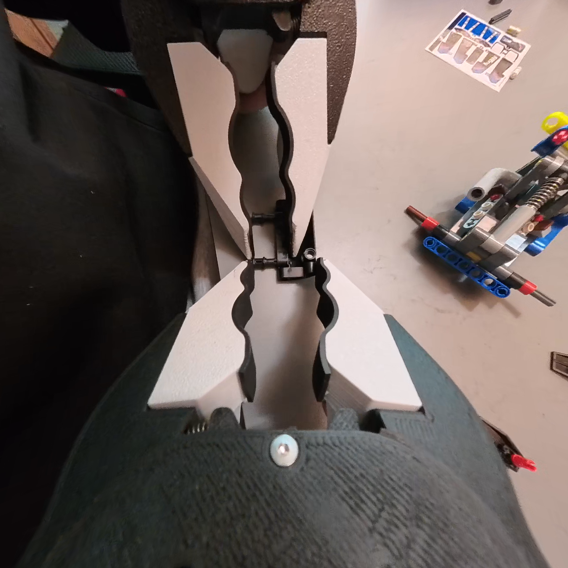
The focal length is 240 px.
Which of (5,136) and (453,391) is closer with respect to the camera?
(453,391)

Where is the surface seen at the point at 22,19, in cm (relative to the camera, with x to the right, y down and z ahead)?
(-52.4, -52.9, 47.6)

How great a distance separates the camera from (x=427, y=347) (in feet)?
0.490

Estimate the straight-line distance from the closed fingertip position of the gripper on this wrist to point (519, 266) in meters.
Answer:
0.168

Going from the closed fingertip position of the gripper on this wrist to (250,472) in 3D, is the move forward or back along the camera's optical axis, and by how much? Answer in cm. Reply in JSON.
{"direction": "back", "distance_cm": 10.6}

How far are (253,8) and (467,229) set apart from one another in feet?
0.535

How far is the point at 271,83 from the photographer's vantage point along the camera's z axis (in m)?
0.107

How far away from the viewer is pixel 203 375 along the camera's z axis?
69mm

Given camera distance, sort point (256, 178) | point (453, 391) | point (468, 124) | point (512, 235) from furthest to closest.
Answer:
point (468, 124), point (256, 178), point (512, 235), point (453, 391)

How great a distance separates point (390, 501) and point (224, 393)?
44 mm

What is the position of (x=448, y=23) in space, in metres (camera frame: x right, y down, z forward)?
(0.166, -0.264, 0.241)

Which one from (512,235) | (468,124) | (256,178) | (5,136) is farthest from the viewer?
(468,124)

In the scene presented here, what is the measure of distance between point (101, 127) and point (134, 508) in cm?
18.7

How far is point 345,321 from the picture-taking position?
0.088 metres

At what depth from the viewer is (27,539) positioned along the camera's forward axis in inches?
4.00

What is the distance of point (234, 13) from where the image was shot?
97 mm

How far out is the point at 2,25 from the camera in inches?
4.34

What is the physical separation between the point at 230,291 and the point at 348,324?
51mm

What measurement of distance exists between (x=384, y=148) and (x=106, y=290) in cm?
21.5

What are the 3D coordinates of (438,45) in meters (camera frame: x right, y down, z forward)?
(0.150, -0.230, 0.230)

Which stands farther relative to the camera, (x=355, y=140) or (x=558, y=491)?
(x=355, y=140)

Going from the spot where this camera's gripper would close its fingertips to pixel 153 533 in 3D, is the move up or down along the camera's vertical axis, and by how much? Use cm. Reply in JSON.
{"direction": "down", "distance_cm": 5.6}

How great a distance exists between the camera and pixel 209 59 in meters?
0.100

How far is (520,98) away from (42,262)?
372mm

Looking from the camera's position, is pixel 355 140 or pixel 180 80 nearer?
pixel 180 80

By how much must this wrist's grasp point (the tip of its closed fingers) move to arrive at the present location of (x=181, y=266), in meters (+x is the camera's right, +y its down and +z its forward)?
(-0.069, 0.003, 0.006)

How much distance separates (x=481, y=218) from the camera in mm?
143
